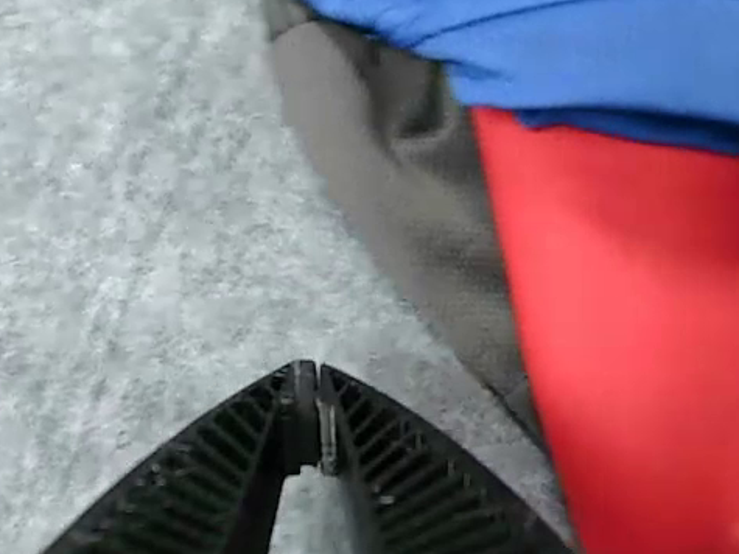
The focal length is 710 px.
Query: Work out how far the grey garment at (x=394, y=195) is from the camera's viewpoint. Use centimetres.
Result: 13.8 centimetres
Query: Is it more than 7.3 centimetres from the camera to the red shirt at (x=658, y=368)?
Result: yes
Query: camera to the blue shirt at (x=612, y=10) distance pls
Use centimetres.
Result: 9.7 centimetres
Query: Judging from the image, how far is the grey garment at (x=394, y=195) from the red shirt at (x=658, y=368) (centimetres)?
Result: 5.7 centimetres
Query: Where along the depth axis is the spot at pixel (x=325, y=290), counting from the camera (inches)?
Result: 5.6 inches
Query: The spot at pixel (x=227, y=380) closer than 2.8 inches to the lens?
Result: no
